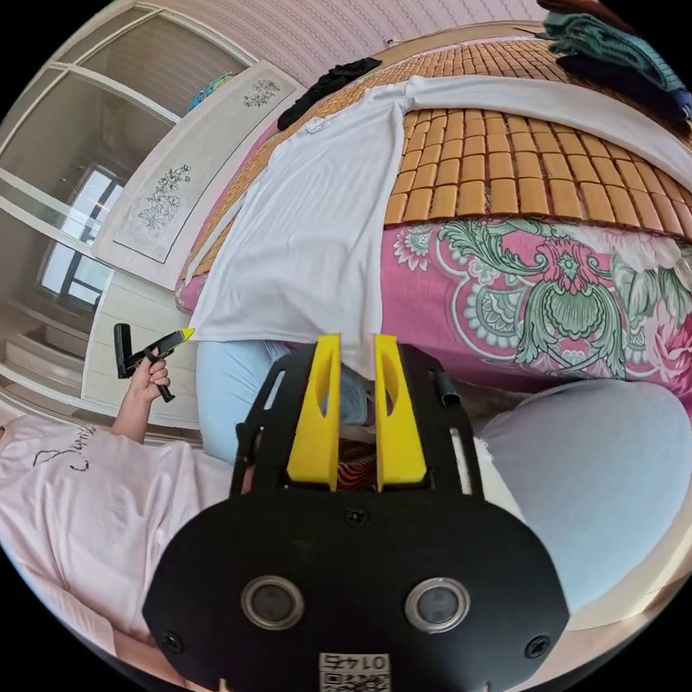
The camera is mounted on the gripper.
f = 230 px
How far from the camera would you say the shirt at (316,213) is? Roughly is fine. 12 inches
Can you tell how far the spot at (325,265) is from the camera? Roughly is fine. 10 inches
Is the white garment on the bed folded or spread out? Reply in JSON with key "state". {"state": "spread out"}
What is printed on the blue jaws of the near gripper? The jaws are yellow, with no visible print.
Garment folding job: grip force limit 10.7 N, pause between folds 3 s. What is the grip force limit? The grip force limit is 10.7 N.
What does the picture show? A person sits beside a bed where a white garment lies on a tiled mat, with a black and yellow gripper in the foreground.
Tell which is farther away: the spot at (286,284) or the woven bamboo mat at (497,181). The spot at (286,284)
